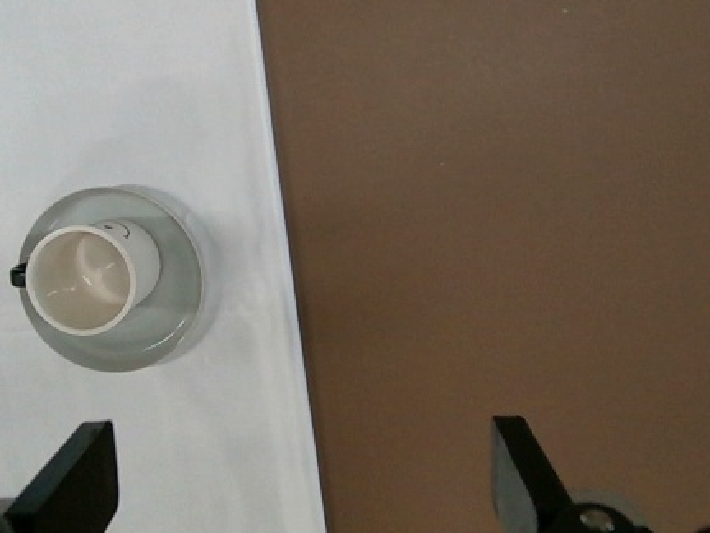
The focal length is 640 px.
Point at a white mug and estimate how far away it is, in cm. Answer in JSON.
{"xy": [87, 273], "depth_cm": 62.9}
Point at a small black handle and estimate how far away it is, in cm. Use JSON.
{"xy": [18, 273], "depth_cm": 58.4}
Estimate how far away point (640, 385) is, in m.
0.612
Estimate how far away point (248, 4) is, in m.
0.592
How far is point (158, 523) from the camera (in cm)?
65.7
